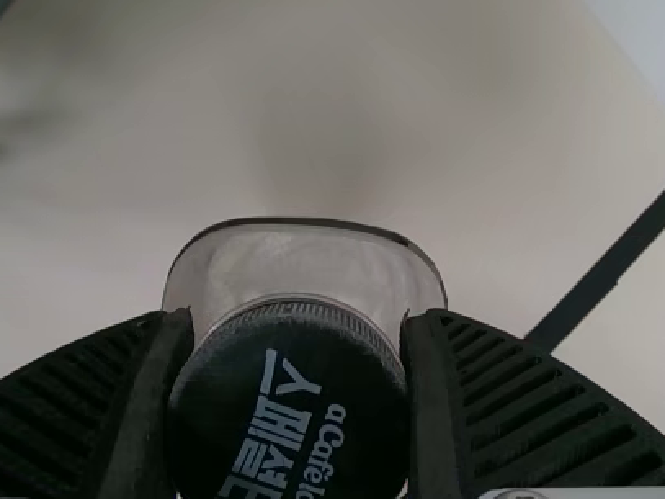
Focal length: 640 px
Along the camera's viewing axis, point <446, 41> is 15.8 inches out.
Along the camera's viewing axis, point <476, 118> is 15.6 inches out.
Along the camera's viewing axis, point <383, 388> is 3.7 inches out.
